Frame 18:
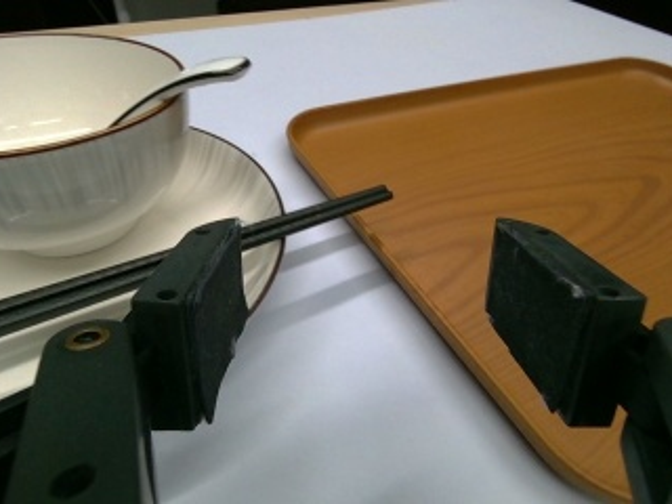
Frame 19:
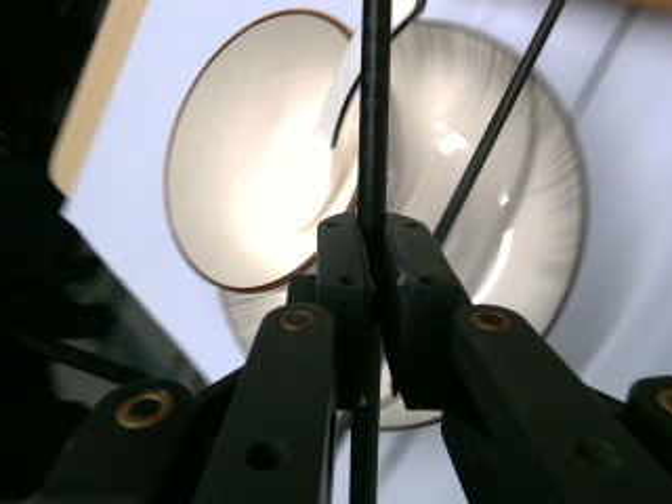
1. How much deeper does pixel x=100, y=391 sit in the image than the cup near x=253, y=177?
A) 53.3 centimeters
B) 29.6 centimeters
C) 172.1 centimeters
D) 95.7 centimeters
D
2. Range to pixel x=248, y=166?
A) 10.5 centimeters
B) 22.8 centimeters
B
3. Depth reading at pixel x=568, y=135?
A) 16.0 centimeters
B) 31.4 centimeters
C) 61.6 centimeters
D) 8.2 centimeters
A
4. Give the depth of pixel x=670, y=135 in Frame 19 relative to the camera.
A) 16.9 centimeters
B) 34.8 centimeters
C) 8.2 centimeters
A
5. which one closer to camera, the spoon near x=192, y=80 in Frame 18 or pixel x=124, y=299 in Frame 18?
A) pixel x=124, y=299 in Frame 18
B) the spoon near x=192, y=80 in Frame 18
B
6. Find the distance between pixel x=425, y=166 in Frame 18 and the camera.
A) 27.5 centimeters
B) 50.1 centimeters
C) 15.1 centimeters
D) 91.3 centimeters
A
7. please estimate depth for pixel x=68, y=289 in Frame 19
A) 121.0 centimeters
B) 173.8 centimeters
A
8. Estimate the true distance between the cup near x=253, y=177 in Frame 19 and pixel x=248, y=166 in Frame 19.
0.6 centimeters
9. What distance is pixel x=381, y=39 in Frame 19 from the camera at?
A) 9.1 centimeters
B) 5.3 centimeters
A
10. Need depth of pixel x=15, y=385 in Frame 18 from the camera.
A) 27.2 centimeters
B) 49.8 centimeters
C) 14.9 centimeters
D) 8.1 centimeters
C
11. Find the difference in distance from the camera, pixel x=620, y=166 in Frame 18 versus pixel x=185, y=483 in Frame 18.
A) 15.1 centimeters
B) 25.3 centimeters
A
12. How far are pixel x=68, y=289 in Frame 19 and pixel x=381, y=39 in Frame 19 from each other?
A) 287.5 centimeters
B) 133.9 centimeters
B
